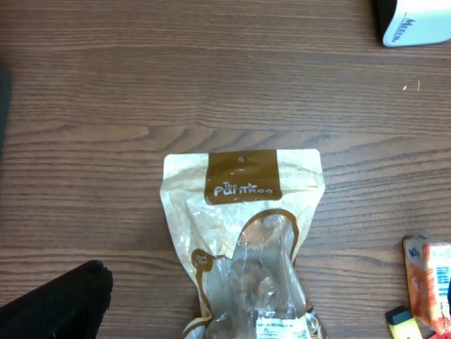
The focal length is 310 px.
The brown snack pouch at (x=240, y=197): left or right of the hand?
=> left
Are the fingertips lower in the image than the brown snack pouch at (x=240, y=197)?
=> yes
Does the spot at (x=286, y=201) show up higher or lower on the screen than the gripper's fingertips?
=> higher
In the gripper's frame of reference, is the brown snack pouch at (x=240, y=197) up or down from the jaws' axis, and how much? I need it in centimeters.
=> down: 7 centimeters
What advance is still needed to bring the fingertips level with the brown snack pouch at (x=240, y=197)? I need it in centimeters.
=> 16 centimeters
